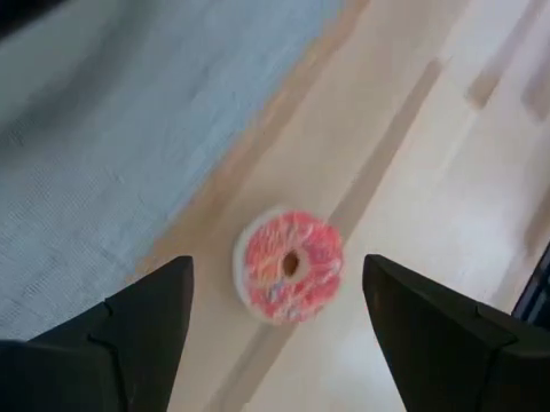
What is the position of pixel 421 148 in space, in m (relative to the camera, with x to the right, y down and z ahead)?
(0.074, -0.029, 0.194)

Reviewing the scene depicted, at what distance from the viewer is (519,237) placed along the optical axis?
232mm

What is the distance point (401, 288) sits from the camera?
0.085m

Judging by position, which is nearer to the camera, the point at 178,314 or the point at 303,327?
the point at 178,314

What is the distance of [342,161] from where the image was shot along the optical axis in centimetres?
17.5

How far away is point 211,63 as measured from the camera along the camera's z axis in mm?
145

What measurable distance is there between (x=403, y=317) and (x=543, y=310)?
211 mm

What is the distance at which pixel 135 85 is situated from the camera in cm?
13.4

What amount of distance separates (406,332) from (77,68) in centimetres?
13.1

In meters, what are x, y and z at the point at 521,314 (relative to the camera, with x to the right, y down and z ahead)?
(0.150, 0.066, 0.235)

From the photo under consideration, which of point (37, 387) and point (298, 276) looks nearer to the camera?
point (37, 387)

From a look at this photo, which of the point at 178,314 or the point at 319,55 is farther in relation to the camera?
the point at 319,55

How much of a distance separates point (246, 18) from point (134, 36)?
0.149 feet

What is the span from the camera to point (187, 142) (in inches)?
5.66

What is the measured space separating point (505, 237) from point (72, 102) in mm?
237

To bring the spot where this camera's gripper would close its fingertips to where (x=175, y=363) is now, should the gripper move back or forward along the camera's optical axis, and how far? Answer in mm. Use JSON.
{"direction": "back", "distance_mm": 23}

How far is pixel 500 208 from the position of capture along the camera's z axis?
8.78 inches

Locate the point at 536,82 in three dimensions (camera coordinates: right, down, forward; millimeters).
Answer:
(152, -72, 226)

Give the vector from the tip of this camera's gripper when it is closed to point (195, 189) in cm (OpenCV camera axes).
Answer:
(-3.4, -2.7, 3.7)

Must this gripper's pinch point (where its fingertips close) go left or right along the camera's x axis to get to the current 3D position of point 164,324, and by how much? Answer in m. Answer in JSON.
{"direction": "left", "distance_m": 0.026}

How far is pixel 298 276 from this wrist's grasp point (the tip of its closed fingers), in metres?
0.043

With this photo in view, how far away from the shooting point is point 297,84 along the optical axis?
0.531 ft

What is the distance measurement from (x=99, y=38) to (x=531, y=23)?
23.0cm

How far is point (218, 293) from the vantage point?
0.155m

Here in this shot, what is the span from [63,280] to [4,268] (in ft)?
0.064

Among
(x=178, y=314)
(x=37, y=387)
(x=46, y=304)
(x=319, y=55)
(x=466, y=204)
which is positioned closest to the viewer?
(x=37, y=387)

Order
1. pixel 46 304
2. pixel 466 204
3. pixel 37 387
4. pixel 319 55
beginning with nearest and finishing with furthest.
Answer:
1. pixel 37 387
2. pixel 46 304
3. pixel 319 55
4. pixel 466 204
